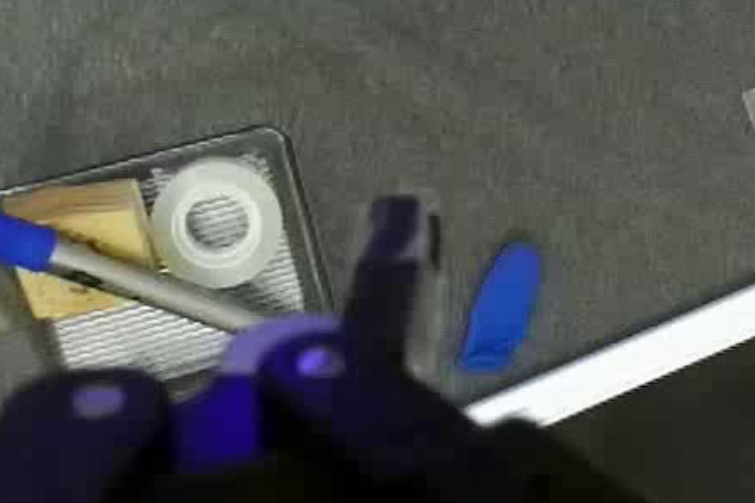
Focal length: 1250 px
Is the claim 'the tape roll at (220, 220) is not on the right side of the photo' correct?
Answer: yes
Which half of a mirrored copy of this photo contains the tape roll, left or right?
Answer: right
